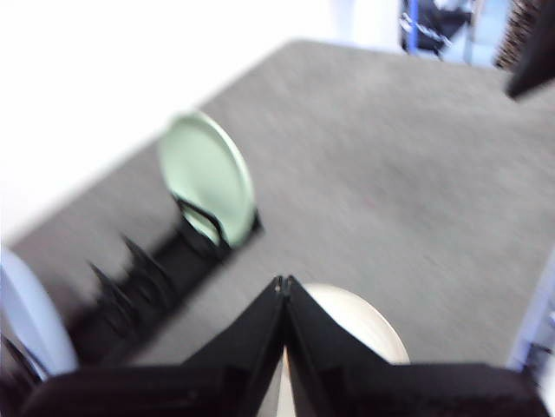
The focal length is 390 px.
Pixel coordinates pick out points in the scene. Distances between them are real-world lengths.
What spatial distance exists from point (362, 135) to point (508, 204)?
0.288 meters

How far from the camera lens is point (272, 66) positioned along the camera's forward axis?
3.369 ft

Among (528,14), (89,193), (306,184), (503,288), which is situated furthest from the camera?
(528,14)

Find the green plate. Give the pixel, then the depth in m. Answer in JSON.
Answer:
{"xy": [209, 174], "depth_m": 0.608}

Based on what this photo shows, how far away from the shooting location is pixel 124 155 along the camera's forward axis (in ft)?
2.838

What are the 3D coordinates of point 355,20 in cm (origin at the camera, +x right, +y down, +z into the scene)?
(24.0, -63.0, 132.2)

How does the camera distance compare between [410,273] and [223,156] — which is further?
[223,156]

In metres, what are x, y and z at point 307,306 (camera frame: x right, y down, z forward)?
(0.006, 0.026, 0.105)

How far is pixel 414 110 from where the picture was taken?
78.4 cm

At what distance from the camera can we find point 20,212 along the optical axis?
2.443ft

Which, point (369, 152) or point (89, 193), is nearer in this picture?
point (369, 152)

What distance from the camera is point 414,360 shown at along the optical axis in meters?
0.452

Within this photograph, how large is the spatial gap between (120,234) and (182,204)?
6.17 inches

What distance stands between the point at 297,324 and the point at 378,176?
0.605 meters

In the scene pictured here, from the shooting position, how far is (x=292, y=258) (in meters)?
0.587

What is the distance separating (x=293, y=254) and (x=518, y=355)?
0.304 meters

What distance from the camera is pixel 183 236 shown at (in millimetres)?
641

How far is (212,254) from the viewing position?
0.597m
